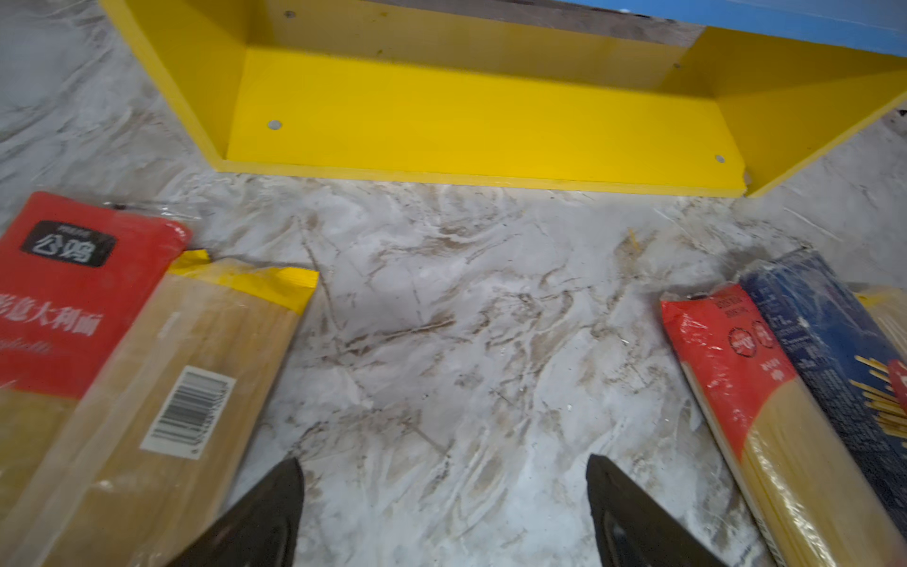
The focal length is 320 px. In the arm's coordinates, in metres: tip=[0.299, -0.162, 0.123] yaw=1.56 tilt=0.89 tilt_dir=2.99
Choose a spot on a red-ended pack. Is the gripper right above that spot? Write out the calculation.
Red-ended pack: pixel (86, 258)
Spot straight below the gripper: (412, 464)
Error right in the image ≈ -0.190 m
Error up in the image ≈ 0.102 m
Image right, in the arm's axes = (cos(yaw), sin(yaw)) = (cos(1.56), sin(1.56)) = (0.011, 1.000)
Image up, in the arm's axes = (-sin(yaw), cos(yaw)) = (-1.000, 0.011)
Move = error right × image right + error up × image up = -0.190 × (0.011, 1.000) + 0.102 × (-1.000, 0.011) = (-0.104, -0.189) m
New position = tip + move = (0.299, -0.162) + (-0.104, -0.189) = (0.195, -0.351) m
Length of the move = √((-0.104)² + (-0.189)²) = 0.216 m
Lined up (within 0.02 m)? 0.216 ≥ 0.02, so no
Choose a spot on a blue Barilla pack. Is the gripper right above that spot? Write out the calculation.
Blue Barilla pack: pixel (808, 298)
Spot straight below the gripper: (412, 464)
Error right in the image ≈ 0.301 m
Error up in the image ≈ 0.107 m
Image right, in the arm's axes = (cos(yaw), sin(yaw)) = (cos(1.56), sin(1.56)) = (0.011, 1.000)
Image up, in the arm's axes = (-sin(yaw), cos(yaw)) = (-1.000, 0.011)
Move = error right × image right + error up × image up = 0.301 × (0.011, 1.000) + 0.107 × (-1.000, 0.011) = (-0.104, 0.302) m
New position = tip + move = (0.299, -0.162) + (-0.104, 0.302) = (0.195, 0.140) m
Length of the move = √((-0.104)² + 0.302²) = 0.319 m
Lined up (within 0.02 m)? 0.319 ≥ 0.02, so no
